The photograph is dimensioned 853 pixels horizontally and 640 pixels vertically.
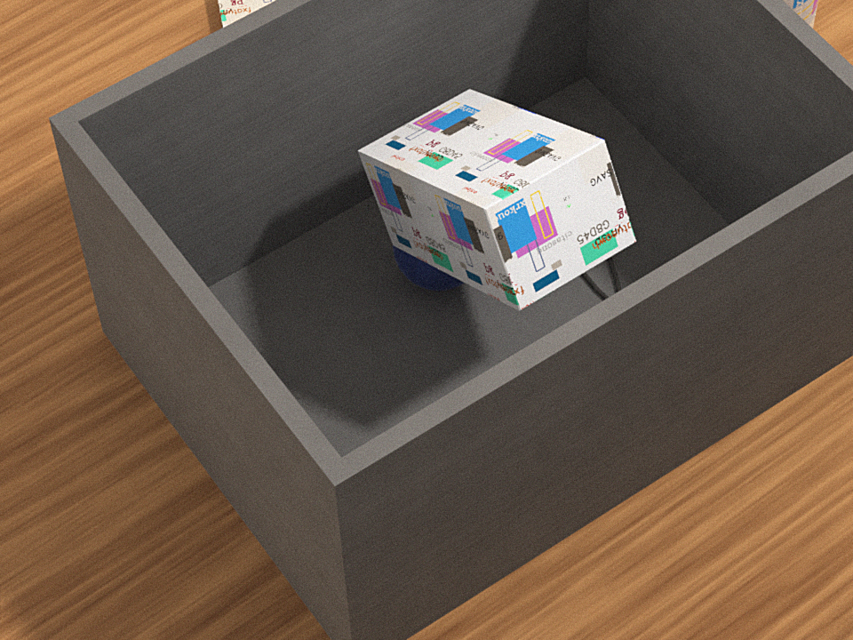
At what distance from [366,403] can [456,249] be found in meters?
0.146

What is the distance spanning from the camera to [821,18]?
160.2cm

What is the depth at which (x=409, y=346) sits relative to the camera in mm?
1445

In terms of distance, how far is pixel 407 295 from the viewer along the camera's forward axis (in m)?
1.468

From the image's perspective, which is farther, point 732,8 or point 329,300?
point 329,300

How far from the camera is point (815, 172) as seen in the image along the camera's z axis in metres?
1.361

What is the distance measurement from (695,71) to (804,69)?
128 millimetres

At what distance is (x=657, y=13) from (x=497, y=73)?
12.5 cm

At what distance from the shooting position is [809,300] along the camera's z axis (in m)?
1.332

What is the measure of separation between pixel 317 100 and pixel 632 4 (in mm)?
222

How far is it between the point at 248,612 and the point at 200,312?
231 millimetres

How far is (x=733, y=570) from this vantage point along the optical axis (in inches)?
53.22

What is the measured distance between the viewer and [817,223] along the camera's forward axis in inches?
49.67

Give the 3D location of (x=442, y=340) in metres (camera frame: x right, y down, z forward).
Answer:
(0.010, 0.013, 1.447)

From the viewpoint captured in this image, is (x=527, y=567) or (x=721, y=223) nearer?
(x=527, y=567)

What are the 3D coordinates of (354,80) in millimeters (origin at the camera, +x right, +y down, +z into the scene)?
(-46, -152, 1409)

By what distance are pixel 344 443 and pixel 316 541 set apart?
0.177 m

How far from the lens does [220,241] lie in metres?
1.446

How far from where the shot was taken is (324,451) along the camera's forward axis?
114.9 centimetres

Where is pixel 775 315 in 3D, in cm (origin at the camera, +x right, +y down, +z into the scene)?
(20.7, -0.3, 131.7)

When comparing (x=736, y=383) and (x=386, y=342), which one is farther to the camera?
(x=386, y=342)
